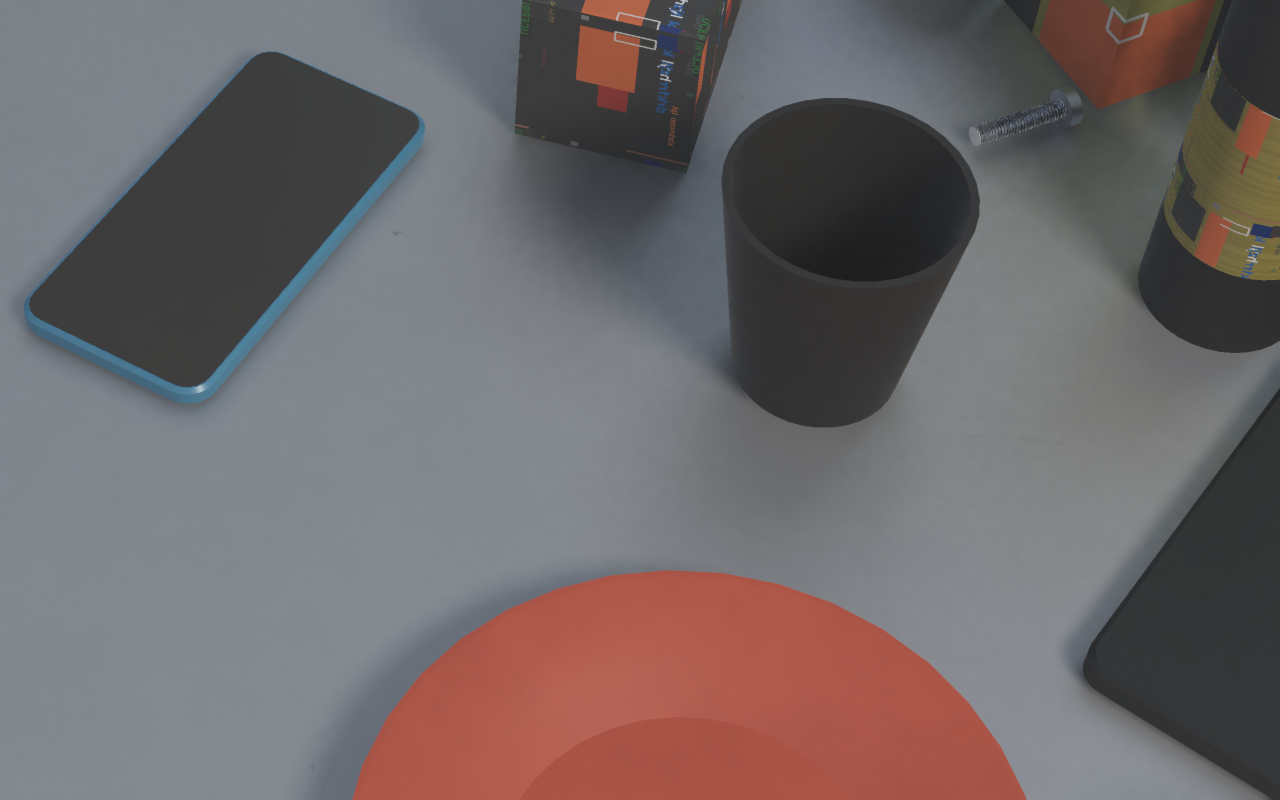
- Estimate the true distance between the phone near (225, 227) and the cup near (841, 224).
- 8.6 inches
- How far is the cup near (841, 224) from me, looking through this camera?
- 35.4 inches
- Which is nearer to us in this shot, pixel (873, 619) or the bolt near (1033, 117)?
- Pixel (873, 619)
